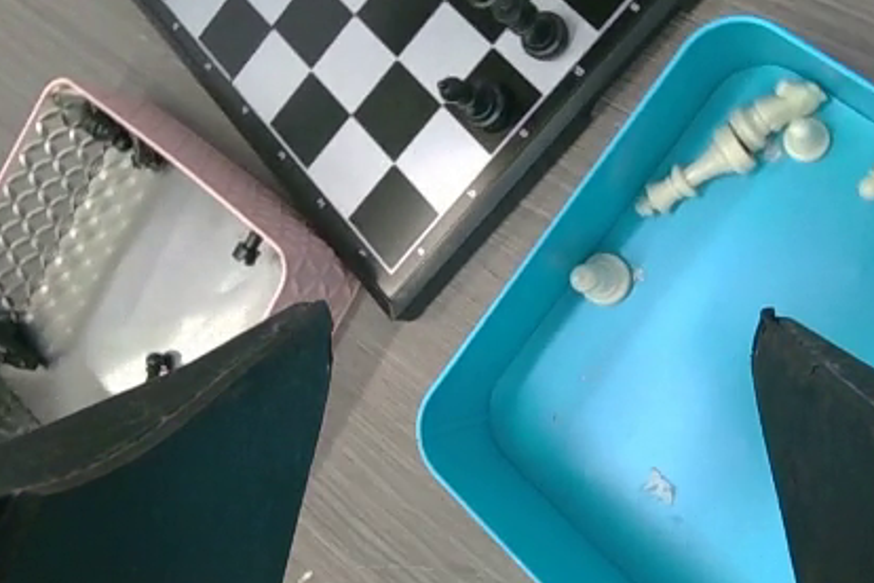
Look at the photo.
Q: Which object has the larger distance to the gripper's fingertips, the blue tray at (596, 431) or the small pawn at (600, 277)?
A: blue tray
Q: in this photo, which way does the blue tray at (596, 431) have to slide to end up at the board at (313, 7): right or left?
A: left
